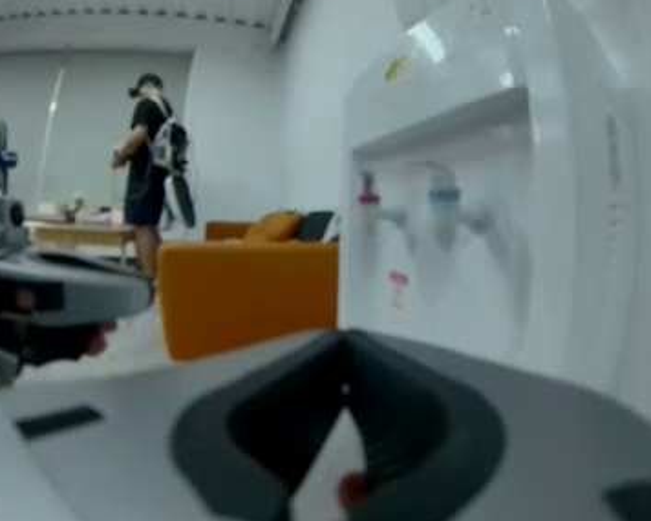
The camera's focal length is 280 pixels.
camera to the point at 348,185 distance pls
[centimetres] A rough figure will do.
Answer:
36 cm
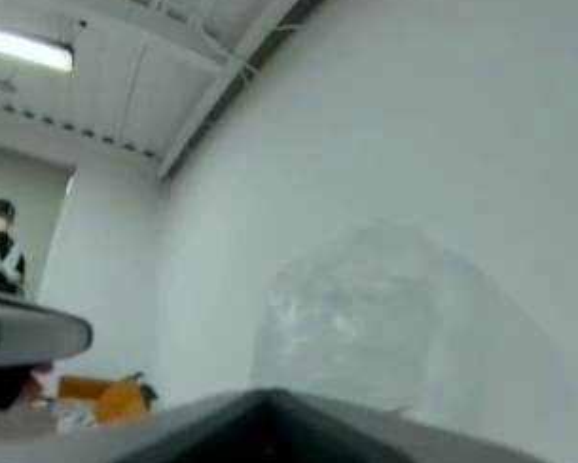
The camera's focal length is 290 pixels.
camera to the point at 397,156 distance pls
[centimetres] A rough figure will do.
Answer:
65 cm
